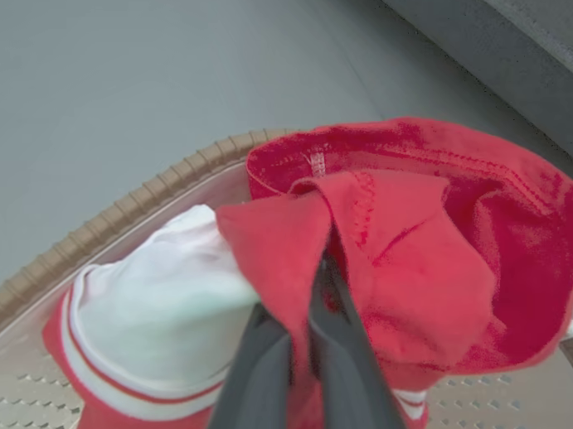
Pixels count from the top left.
(1) Point (263, 65): less than 30 inches from camera? Return a boolean.
Solution: true
(2) Does the camera see point (293, 77) from a shorter distance than point (492, 228)? Return a boolean.
Solution: false
(3) I want to know how far point (104, 94) is from the camera. Use inches. Roughly is fine.
Solution: roughly 15 inches
(4) How far would I have to move to get from point (293, 77) to point (454, 150) in a straight line in inches? Roughly is fine.
Solution: roughly 12 inches
(5) Guess how far point (148, 90) is from the lens. Use inches. Roughly is fine.
Solution: roughly 15 inches
(6) Point (518, 78) further away than point (454, 150)? Return a boolean.
Solution: true
(7) How far is point (492, 228) from point (263, 65) in inches? Roughly is fine.
Solution: roughly 13 inches
